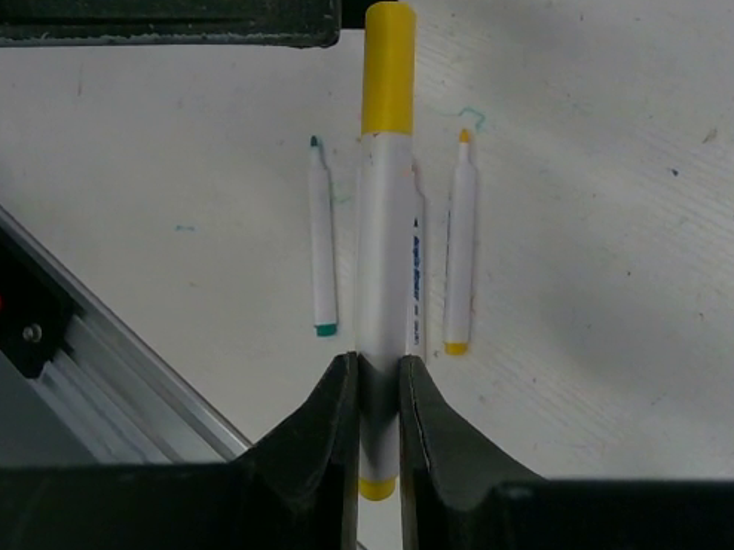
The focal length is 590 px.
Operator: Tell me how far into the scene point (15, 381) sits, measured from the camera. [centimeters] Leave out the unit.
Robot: 45.1
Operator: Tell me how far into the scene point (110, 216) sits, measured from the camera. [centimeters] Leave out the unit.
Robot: 40.7
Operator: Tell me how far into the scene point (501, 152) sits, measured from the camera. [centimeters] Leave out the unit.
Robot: 28.5
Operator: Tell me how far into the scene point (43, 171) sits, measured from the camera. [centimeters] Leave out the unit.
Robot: 43.8
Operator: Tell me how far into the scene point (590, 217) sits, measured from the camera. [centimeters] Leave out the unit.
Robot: 26.7
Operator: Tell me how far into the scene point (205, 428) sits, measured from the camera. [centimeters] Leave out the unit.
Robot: 36.6
